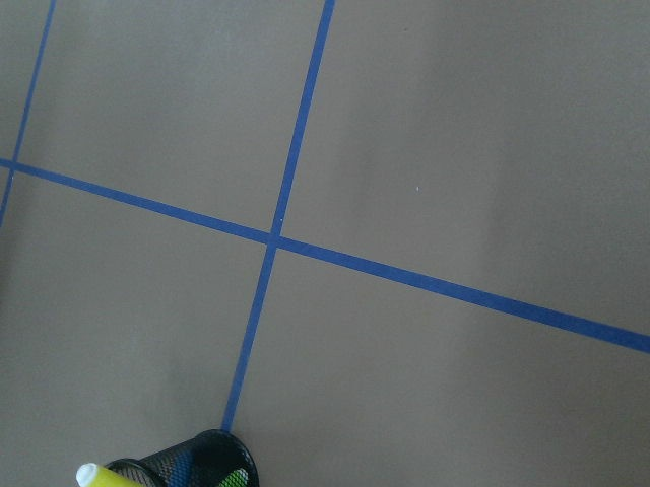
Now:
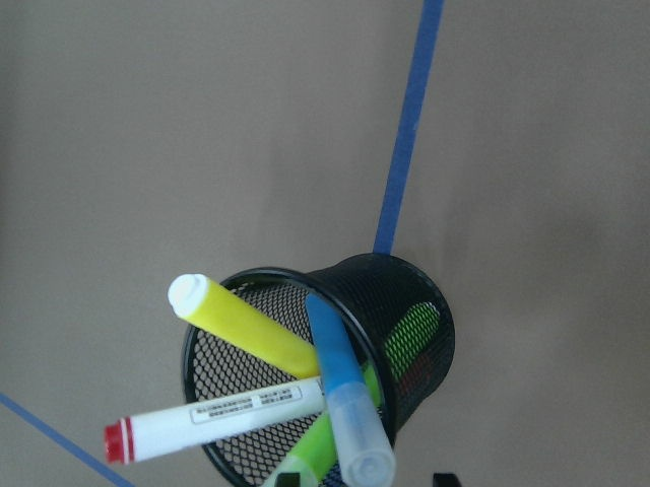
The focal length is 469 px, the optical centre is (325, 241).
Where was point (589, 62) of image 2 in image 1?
[325, 344]
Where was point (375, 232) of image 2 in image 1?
[219, 415]
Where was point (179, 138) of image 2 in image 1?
[114, 328]
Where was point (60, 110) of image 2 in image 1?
[40, 287]
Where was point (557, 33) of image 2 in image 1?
[312, 324]
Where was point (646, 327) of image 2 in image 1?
out of view
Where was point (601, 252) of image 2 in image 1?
[325, 449]
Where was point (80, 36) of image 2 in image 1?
[61, 243]
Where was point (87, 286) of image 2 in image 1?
[40, 415]
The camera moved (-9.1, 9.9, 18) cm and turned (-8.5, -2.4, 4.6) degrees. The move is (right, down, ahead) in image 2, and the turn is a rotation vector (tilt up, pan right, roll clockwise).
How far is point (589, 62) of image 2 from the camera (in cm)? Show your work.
Match in image 1: (325, 344)
Lens distortion: small
Without the rotation = (325, 344) rotated by (8.5, 2.4, -4.6) degrees = (350, 272)
Shift in x = 350 − 589 = -239 px
Pixels from centre = 350 − 325 = 25 px
Depth = (focal length × move right − pixels from centre × move ahead) ÷ shift = (469 × (-9.1) − 25 × 18) ÷ (-239) = (-4267.9 − 450) ÷ (-239) = -4717.9 ÷ (-239) = 19.7 cm
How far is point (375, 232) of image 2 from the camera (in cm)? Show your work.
Match in image 1: (219, 415)
Lens distortion: small
Without the rotation = (219, 415) rotated by (8.5, 2.4, -4.6) degrees = (254, 345)
Shift in x = 254 − 375 = -121 px
Pixels from centre = 254 − 325 = -71 px
Depth = (focal length × move right − pixels from centre × move ahead) ÷ shift = (469 × (-9.1) − (-71) × 18) ÷ (-121) = (-4267.9 − (-1278)) ÷ (-121) = -2989.9 ÷ (-121) = 24.7 cm
